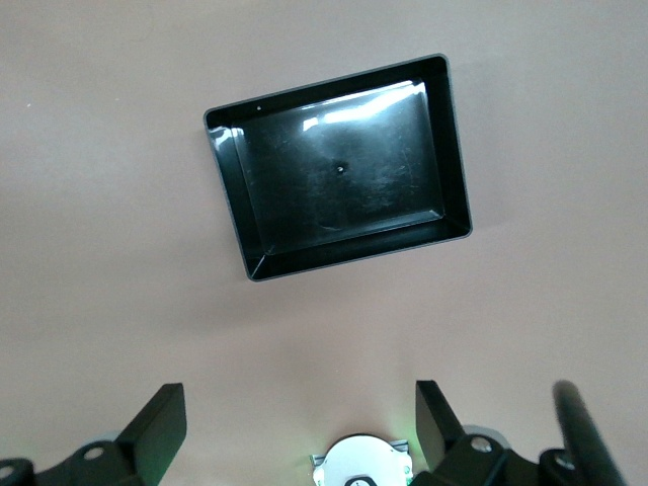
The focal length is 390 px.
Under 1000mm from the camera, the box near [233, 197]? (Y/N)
Y

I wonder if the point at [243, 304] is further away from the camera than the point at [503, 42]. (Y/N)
Y

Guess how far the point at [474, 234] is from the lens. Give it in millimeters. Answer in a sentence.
In camera coordinates, the point at [474, 234] has a depth of 631mm.

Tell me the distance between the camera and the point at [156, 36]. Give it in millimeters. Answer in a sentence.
Relative to the camera, the point at [156, 36] sits at a depth of 567mm.

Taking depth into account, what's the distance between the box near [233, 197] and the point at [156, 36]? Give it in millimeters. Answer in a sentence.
From the box near [233, 197] to the point at [156, 36] it is 265mm.

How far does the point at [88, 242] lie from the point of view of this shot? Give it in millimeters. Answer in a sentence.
Seen from the camera, the point at [88, 242] lies at a depth of 643mm.

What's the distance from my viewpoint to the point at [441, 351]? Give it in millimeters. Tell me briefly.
The point at [441, 351] is at a depth of 682mm.

